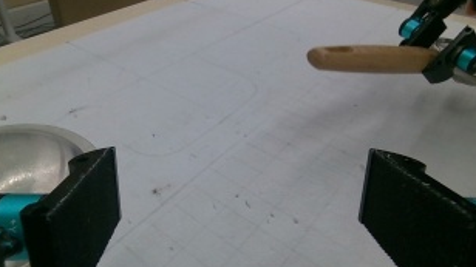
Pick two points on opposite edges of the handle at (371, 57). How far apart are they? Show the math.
Real size ≈ 1.8 cm
Edges: (371, 45), (371, 71)
Size in the image = 71 - 45 = 26 px
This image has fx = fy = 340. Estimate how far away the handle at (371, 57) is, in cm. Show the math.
Distance = focal length · real size / size in the image = 340 · 1.8 / 26 = 23.5 cm
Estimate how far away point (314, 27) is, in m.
0.443
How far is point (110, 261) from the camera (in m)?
0.178
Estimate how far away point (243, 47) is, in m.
0.388
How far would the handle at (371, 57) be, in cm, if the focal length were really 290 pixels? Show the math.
Distance = focal length · real size / size in the image = 290 · 1.8 / 26 = 20.1 cm
